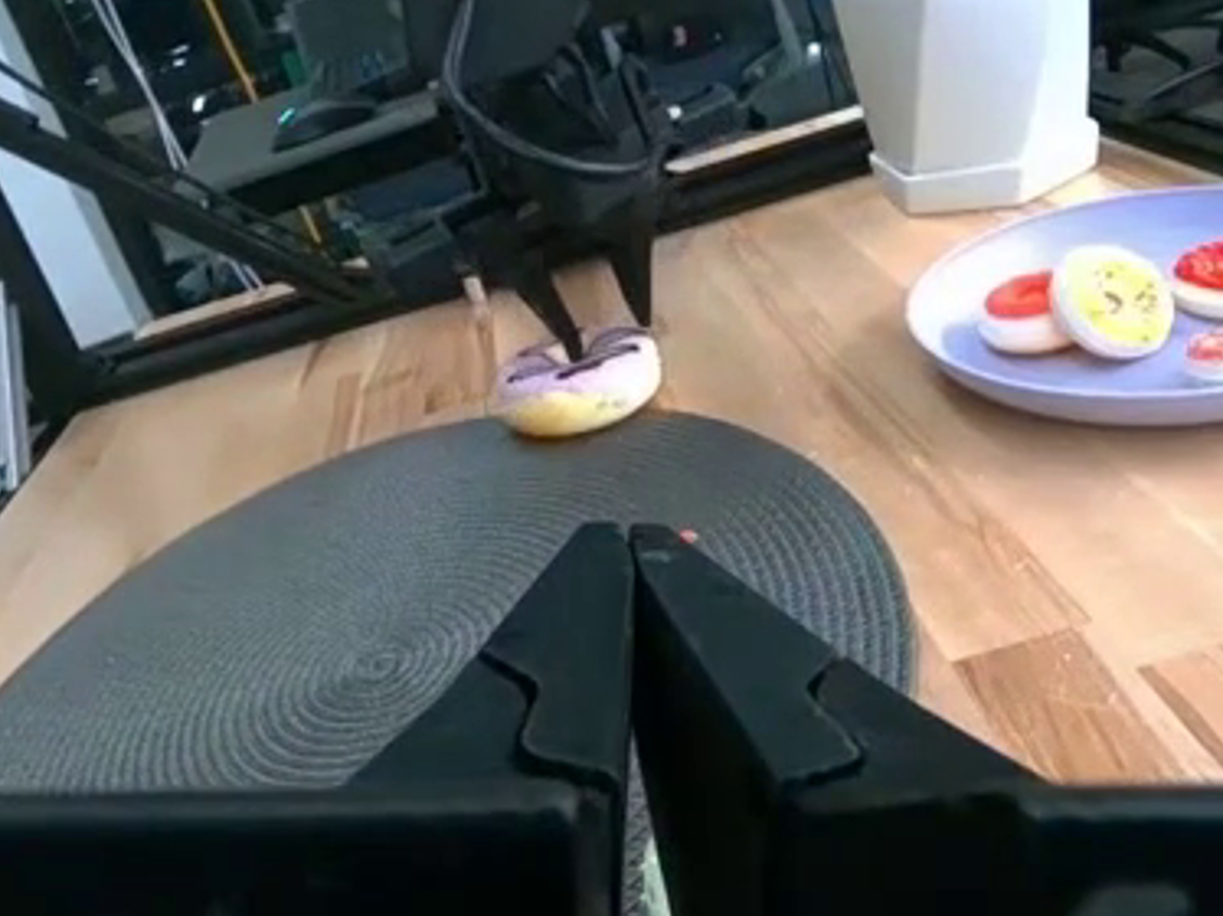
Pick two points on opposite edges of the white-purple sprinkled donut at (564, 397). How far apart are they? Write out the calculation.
Physical size ≈ 7.9 cm
Edge pixels: (496, 403), (659, 367)
Apparent size = √((659 − 496)² + (403 − 367)²) = 167 px
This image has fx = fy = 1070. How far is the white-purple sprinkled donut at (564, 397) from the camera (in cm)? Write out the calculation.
Distance from the camera = focal length × physical size ÷ apparent size = 1070 × 7.9 ÷ 167 = 50.6 cm
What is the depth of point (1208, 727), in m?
0.270
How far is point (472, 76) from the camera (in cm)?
41.0
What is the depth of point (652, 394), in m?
0.506
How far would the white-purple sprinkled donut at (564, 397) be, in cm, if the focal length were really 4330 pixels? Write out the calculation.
Distance from the camera = focal length × physical size ÷ apparent size = 4330 × 7.9 ÷ 167 = 204.8 cm
